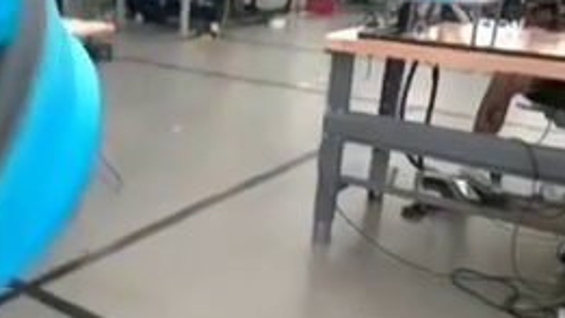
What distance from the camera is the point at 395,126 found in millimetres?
2662

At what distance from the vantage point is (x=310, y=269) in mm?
2703

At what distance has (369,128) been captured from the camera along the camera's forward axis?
8.827 feet

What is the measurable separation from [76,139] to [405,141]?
243.4cm

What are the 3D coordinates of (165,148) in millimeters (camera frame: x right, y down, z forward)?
(-663, -60, 3908)

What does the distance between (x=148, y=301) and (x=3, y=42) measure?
209.7 centimetres

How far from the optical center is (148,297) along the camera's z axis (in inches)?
92.89

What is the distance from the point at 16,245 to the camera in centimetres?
26.4

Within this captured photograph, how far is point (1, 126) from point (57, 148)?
30 millimetres

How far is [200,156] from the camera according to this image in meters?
3.830

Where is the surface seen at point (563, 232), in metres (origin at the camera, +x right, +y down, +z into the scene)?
(0.974, 0.269, 2.656)

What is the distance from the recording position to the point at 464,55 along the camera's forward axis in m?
2.506

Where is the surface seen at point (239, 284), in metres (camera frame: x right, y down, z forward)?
(-0.161, 0.454, 2.514)

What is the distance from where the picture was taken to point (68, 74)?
0.271 metres

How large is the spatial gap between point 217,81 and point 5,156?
5175 mm

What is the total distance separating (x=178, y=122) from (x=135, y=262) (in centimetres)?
190.0

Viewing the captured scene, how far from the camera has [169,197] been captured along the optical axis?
322.9 centimetres

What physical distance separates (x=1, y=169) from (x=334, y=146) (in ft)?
8.301
